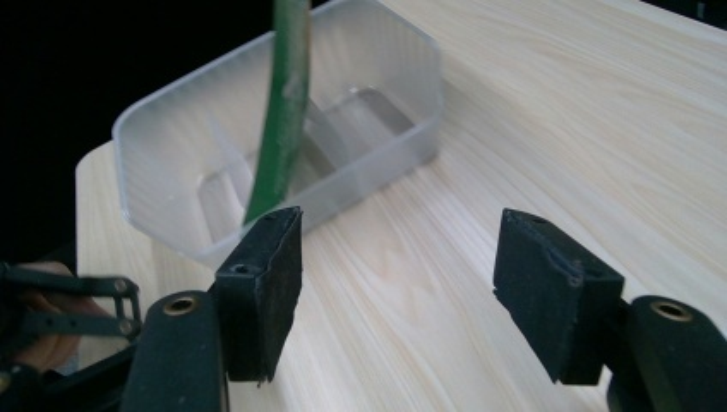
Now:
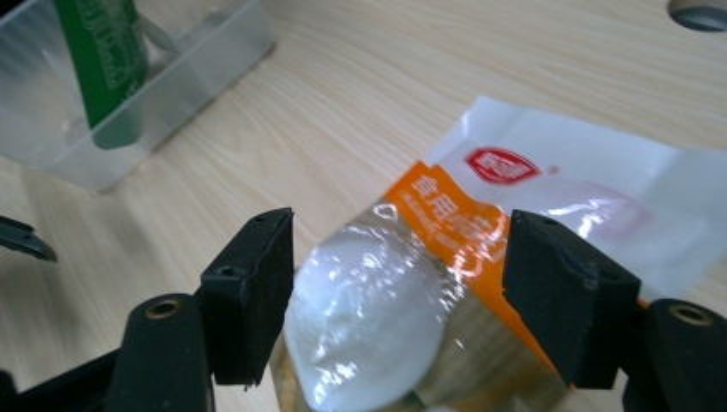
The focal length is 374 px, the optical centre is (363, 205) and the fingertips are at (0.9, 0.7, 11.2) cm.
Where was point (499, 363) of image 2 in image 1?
out of view
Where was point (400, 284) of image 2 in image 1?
out of view
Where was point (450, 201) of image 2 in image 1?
out of view
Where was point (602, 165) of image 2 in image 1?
out of view
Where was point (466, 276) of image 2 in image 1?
out of view
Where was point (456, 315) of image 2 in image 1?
out of view
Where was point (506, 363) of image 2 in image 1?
out of view
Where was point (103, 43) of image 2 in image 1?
[283, 156]
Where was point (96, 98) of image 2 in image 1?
[261, 199]
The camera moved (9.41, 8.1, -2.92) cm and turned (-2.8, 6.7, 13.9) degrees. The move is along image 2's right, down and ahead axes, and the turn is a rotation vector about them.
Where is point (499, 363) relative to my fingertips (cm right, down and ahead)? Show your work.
In image 1: out of view, so can't triangulate
Estimated depth ~ 14.5 cm
Right of the camera = (x - centre x) * depth / focal length = (499 - 363) * 14.5 / 374 = 5.3 cm
Down from the camera = (y - centre y) * depth / focal length = (363 - 205) * 14.5 / 374 = 6.1 cm
Offset = (right, down, depth) - fingertips = (5.3, 6.1, 14.5) - (0.9, 0.7, 11.2) = (4.4, 5.4, 3.3) cm
If I closed now, would that point be between the fingertips? no
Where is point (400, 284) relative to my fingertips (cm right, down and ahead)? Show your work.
In image 1: out of view, so can't triangulate
Estimated depth ~ 17.6 cm
Right of the camera = (x - centre x) * depth / focal length = (400 - 363) * 17.6 / 374 = 1.7 cm
Down from the camera = (y - centre y) * depth / focal length = (284 - 205) * 17.6 / 374 = 3.7 cm
Offset = (right, down, depth) - fingertips = (1.7, 3.7, 17.6) - (0.9, 0.7, 11.2) = (0.8, 3.0, 6.4) cm
If I closed now, would that point be between the fingertips? no
